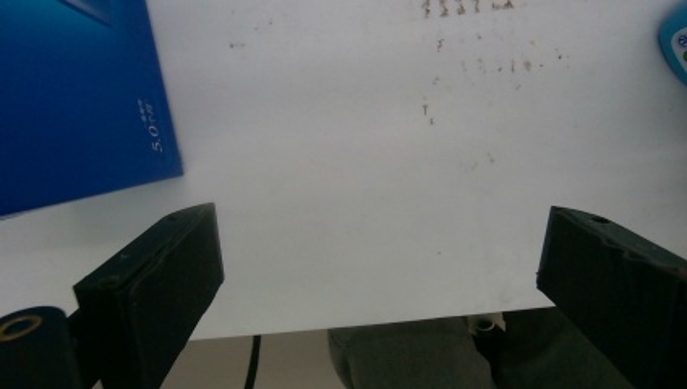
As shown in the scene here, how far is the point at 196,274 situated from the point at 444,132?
8.36 inches

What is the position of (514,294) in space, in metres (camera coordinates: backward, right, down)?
(-0.275, 0.134, 0.078)

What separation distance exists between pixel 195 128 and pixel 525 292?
28.2cm

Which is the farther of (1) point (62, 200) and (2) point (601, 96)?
(2) point (601, 96)

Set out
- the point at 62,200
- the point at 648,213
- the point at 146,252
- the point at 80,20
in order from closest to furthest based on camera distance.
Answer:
the point at 146,252 < the point at 62,200 < the point at 80,20 < the point at 648,213

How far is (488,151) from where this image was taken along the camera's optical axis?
25.6 cm

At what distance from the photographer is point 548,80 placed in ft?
0.808

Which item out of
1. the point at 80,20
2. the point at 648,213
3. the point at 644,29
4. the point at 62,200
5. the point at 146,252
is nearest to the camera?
the point at 146,252

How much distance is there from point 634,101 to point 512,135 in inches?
3.43

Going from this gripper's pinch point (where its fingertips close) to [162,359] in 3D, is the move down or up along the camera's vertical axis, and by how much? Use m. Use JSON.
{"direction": "down", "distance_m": 0.025}

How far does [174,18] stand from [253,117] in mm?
87

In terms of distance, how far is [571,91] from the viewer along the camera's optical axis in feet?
0.811

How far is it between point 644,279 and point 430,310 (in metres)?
0.228

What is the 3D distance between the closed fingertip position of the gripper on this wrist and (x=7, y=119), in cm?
14.5

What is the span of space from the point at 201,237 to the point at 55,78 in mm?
136

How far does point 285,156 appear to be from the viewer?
26.1cm

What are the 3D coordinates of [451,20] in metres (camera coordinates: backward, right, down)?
(-0.241, 0.074, -0.120)

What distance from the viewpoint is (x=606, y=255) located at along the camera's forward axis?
0.238 feet

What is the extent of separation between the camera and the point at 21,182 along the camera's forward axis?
0.450 ft

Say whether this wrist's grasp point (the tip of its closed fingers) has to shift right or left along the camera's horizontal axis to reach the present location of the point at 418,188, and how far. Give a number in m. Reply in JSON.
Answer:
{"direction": "right", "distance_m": 0.046}

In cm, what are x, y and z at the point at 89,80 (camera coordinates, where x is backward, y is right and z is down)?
(-17.9, -13.1, -5.9)

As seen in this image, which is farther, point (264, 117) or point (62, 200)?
point (264, 117)

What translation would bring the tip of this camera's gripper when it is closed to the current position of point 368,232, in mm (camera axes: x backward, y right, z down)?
(-155, 9, 21)

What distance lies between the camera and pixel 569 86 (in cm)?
24.7

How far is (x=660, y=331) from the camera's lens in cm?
6.2

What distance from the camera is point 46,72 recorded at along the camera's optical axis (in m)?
0.154

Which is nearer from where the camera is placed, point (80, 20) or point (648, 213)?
point (80, 20)
